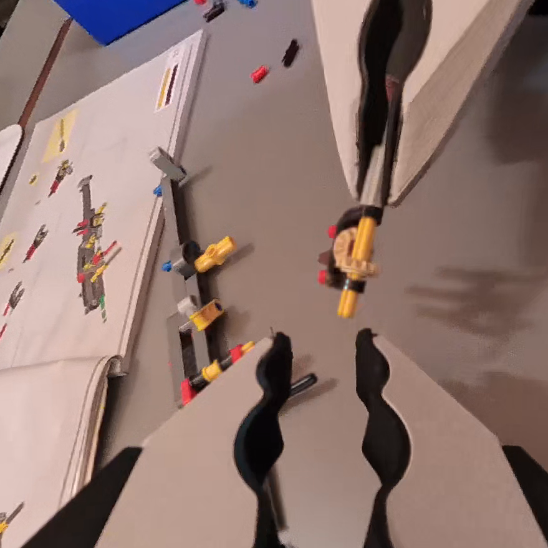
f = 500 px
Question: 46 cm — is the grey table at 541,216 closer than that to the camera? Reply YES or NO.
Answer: YES

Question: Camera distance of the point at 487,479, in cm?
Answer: 7.8 cm

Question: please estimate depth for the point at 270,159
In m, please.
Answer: 0.306 m

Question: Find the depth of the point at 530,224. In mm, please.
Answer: 190 mm

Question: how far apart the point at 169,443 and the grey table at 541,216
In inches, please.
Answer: 6.4 in

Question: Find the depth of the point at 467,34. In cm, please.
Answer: 13.5 cm

